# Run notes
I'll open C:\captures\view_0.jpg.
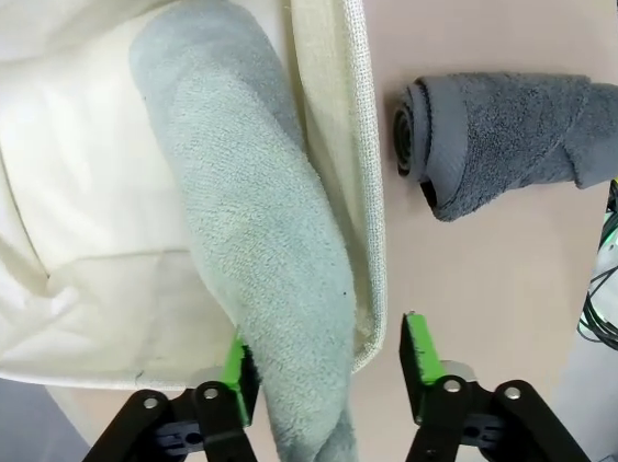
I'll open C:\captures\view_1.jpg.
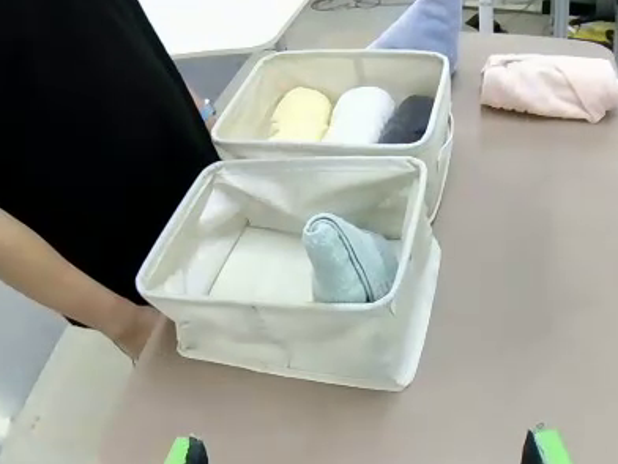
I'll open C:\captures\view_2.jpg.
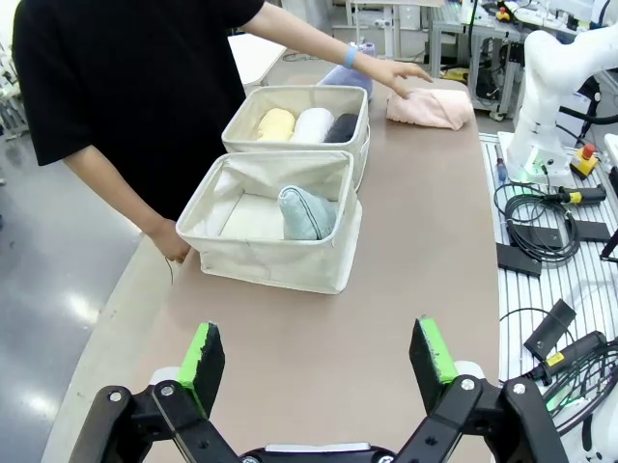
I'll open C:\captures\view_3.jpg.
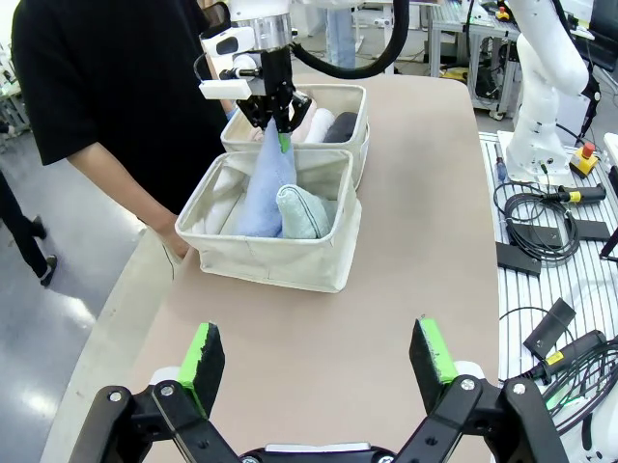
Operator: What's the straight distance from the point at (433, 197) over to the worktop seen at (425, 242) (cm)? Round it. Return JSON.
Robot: {"estimate_cm": 12}
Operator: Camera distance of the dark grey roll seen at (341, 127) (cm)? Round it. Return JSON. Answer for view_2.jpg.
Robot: {"estimate_cm": 75}
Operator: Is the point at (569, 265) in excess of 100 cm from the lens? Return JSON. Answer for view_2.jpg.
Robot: {"estimate": false}
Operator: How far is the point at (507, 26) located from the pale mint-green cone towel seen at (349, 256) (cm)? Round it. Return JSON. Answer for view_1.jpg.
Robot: {"estimate_cm": 288}
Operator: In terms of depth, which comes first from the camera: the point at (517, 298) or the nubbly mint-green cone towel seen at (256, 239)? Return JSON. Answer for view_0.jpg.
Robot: {"estimate": "nubbly mint-green cone towel seen at (256, 239)"}
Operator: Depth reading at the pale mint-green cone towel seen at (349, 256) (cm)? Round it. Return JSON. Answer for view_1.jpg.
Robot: {"estimate_cm": 50}
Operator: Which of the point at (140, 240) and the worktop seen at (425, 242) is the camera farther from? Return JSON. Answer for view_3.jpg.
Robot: {"estimate": "point at (140, 240)"}
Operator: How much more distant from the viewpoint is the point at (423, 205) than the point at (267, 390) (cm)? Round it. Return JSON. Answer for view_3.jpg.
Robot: {"estimate_cm": 18}
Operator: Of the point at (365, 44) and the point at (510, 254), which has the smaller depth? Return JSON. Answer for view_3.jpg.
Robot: {"estimate": "point at (510, 254)"}
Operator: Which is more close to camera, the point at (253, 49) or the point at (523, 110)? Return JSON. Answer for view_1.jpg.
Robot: {"estimate": "point at (523, 110)"}
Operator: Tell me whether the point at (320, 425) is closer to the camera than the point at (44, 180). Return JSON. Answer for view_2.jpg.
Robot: {"estimate": true}
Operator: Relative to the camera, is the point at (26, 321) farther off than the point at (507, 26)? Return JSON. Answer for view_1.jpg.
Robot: {"estimate": false}
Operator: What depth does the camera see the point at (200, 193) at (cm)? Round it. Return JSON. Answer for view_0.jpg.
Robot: {"estimate_cm": 15}
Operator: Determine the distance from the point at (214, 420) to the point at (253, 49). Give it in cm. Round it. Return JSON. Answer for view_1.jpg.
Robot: {"estimate_cm": 91}
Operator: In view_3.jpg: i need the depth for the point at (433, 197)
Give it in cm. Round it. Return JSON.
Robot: {"estimate_cm": 69}
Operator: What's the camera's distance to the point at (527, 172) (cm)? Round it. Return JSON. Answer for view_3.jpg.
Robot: {"estimate_cm": 87}
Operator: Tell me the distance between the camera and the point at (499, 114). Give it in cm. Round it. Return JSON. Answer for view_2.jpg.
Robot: {"estimate_cm": 226}
